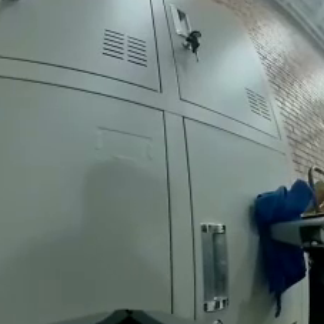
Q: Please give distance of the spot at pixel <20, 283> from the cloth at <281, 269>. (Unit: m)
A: 0.327 metres
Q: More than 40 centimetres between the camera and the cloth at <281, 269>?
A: No
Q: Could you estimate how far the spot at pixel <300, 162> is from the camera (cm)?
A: 152.6 centimetres
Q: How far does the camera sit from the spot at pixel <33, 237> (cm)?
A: 15.7 centimetres
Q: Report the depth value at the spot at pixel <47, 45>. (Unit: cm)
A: 24.5 centimetres
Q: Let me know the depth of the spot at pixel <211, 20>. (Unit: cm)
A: 51.5 centimetres
